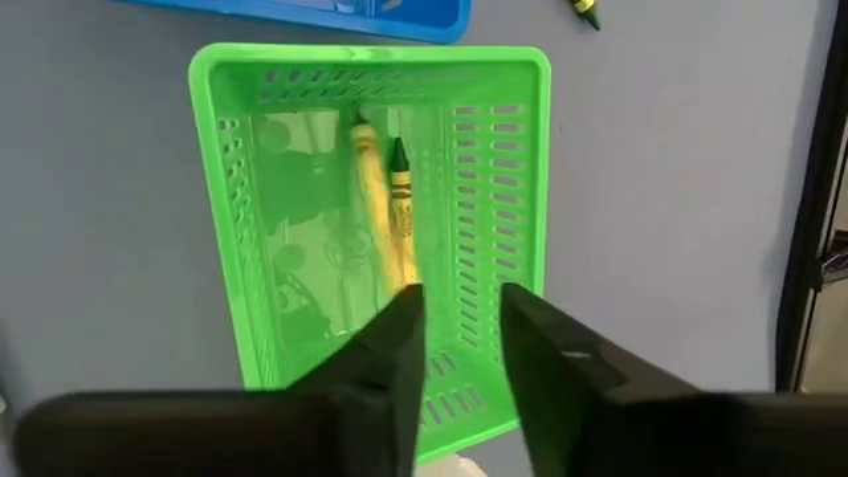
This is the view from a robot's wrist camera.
the green tray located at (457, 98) forward distance from tips along the approach axis: 9.4 cm.
Fingers up or down in cam image for the green tray: Up.
